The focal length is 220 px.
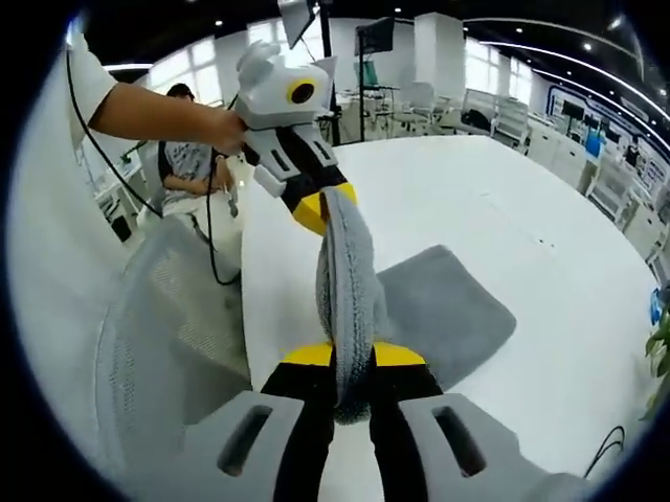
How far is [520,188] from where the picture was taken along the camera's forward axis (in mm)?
515

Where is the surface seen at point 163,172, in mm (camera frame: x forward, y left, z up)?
(890, 1035, 420)

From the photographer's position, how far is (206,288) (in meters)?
0.288

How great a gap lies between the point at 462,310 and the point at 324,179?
24.5cm

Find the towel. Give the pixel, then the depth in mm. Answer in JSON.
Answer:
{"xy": [345, 283], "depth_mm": 108}

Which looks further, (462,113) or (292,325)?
(462,113)

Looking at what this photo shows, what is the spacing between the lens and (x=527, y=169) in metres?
0.624

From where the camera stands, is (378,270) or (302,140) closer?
(302,140)

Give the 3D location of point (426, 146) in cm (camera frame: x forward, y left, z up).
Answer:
(75.8, -31.7, 38.4)

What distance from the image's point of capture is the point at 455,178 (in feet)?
1.833

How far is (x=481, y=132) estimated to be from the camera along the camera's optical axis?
196.2 centimetres

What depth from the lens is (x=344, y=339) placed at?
0.094 m

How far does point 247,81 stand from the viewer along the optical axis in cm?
13.4

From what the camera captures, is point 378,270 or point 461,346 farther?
point 378,270

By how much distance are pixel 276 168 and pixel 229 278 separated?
26.0cm

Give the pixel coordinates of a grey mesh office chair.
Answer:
(168, 335)

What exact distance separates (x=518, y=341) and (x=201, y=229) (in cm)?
123.8

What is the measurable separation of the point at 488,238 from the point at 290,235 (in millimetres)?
396

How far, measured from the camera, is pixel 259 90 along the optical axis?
0.442 feet
